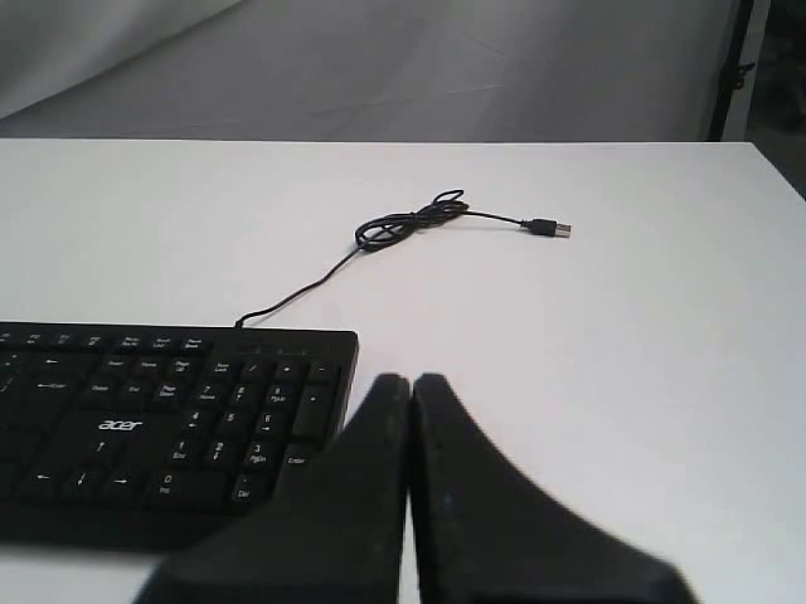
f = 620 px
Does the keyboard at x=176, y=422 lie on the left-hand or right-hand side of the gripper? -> Left.
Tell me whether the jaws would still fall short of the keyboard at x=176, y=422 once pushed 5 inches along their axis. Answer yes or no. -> Yes.
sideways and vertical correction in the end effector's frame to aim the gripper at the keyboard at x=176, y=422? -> 4.3 inches left and 3.9 inches down.
